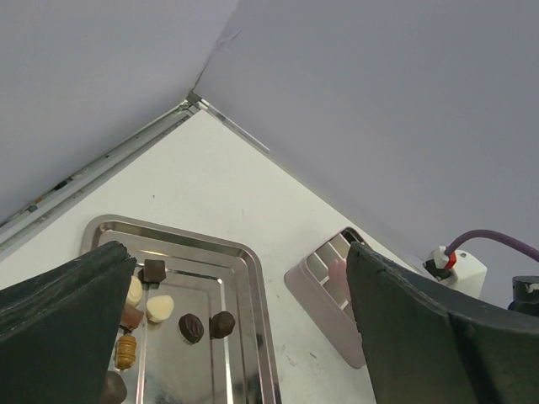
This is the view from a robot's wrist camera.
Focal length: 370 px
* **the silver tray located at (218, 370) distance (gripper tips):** 345 mm
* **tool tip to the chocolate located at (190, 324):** 332 mm
